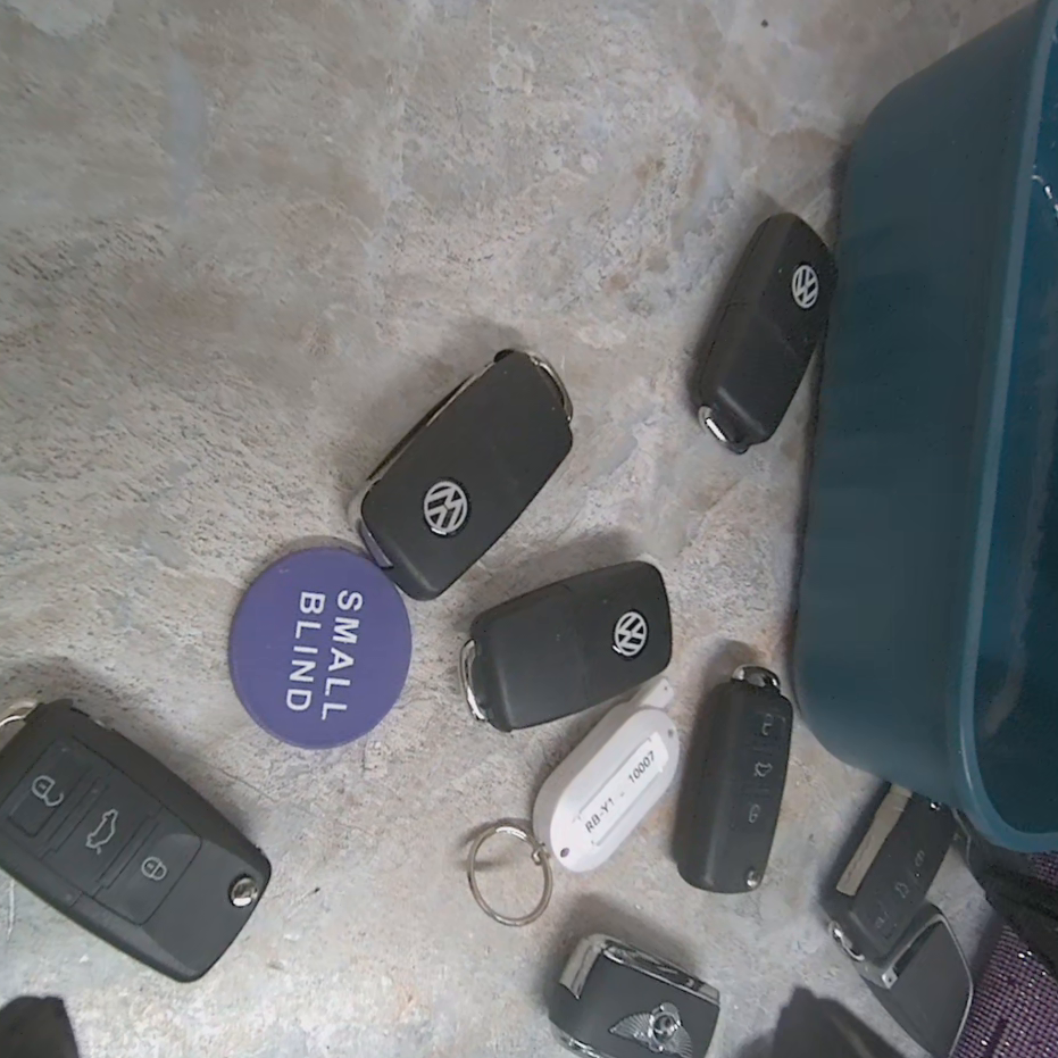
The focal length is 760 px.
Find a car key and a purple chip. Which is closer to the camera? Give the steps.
Car key: at (88, 822), depth ≈ 15.5 cm
Purple chip: at (323, 618), depth ≈ 18.7 cm
Depths: 15.5 < 18.7
Closer: car key
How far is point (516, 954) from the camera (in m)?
0.23
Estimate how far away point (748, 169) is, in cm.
24.3
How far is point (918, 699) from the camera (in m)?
0.22
